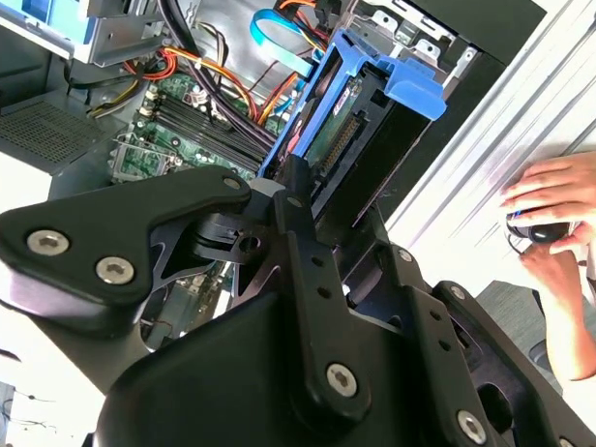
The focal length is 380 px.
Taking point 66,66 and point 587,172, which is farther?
point 587,172

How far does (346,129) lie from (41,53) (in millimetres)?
411

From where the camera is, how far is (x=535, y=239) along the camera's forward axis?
1.480 ft

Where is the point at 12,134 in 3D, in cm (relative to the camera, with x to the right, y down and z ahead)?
(-25.2, -7.9, 33.1)

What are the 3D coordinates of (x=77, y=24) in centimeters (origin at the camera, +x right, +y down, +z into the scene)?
(-14.4, -13.0, 24.6)

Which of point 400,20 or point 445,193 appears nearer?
point 400,20

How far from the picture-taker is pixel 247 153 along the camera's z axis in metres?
0.443

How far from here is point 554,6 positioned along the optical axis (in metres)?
0.375

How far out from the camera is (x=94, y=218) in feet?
0.250

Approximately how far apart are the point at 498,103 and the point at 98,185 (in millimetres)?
465

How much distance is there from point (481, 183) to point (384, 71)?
39.8 cm

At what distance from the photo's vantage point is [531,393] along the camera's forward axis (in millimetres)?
90

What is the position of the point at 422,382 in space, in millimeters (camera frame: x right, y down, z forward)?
(25, 32, 76)

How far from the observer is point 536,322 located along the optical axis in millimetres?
1706

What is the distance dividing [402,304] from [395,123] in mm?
58

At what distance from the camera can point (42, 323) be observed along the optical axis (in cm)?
6.5

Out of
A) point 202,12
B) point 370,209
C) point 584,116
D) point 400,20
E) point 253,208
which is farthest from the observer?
point 584,116

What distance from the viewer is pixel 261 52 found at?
40.7 cm

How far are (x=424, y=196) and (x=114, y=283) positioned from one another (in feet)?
1.515

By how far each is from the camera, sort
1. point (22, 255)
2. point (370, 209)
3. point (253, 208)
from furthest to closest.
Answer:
1. point (370, 209)
2. point (253, 208)
3. point (22, 255)

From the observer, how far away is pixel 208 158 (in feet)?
1.484

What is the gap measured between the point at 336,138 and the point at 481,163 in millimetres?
383

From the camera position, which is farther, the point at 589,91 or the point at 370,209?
the point at 589,91
